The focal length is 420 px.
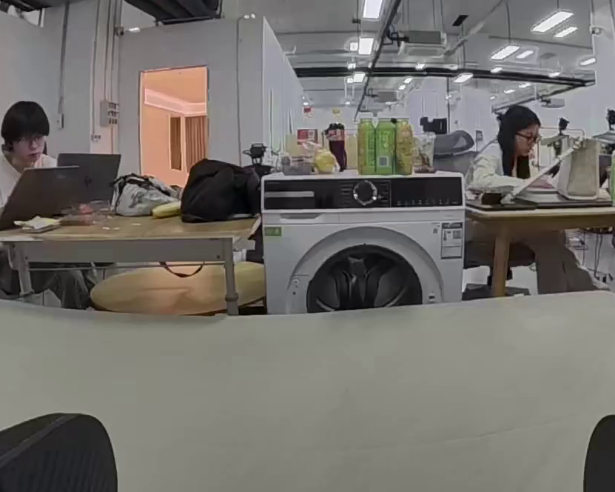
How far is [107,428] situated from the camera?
470mm

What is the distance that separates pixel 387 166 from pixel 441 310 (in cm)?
46.4

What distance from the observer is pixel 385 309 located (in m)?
0.910

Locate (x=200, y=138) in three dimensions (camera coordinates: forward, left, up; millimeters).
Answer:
(6425, 1714, 1669)

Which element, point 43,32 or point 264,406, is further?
point 43,32

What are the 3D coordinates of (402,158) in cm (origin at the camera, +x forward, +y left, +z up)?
(114.8, -26.8, 24.5)

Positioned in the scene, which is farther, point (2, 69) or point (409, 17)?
point (409, 17)

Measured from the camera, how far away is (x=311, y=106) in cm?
780.1

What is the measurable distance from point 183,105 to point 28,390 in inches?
255.88

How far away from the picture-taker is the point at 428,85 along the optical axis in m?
7.530

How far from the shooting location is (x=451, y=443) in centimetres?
42.4

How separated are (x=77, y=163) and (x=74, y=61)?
5.214 metres

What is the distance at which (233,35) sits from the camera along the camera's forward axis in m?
5.680

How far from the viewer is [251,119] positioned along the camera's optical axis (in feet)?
19.583

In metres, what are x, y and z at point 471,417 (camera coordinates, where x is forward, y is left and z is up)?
(0.468, -0.198, -0.216)

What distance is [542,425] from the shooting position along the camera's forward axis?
1.391 ft

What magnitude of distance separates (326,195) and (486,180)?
88.7cm

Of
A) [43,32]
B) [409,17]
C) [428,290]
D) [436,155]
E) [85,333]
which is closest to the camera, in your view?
[85,333]

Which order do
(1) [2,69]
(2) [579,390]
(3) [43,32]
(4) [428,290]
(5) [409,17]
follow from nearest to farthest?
(2) [579,390], (4) [428,290], (1) [2,69], (3) [43,32], (5) [409,17]

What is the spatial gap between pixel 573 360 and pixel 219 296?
1.143 m

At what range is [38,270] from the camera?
1.411m

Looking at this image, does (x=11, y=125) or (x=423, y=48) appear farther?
(x=423, y=48)

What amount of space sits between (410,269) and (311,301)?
309mm
